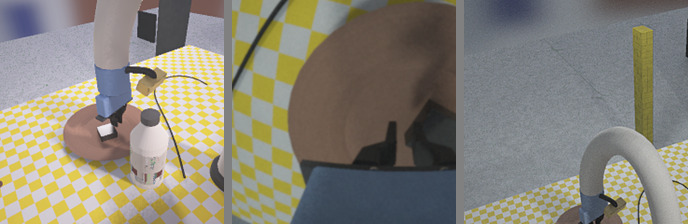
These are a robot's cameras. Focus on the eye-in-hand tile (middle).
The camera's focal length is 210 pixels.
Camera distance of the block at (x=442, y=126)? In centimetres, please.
About 13.8 centimetres from the camera.
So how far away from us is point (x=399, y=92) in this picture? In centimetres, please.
It's 15.2 centimetres away.
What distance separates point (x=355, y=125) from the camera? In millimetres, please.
The camera is 173 millimetres from point (x=355, y=125).
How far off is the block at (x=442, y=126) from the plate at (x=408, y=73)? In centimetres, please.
Roughly 4.6 centimetres in a straight line.
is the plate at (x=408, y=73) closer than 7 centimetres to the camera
no
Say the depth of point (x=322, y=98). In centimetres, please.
Looks like 15.9 centimetres.
